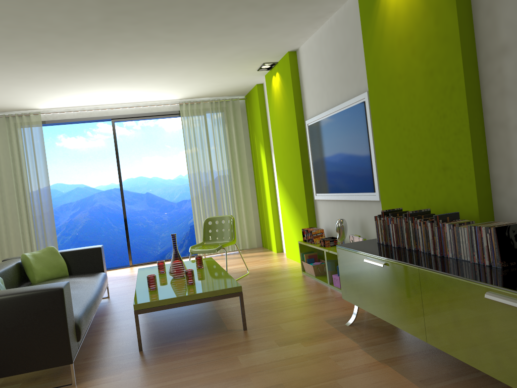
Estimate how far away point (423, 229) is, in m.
2.794
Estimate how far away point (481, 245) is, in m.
2.278
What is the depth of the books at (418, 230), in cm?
284.6
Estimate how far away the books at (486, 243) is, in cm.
226.3
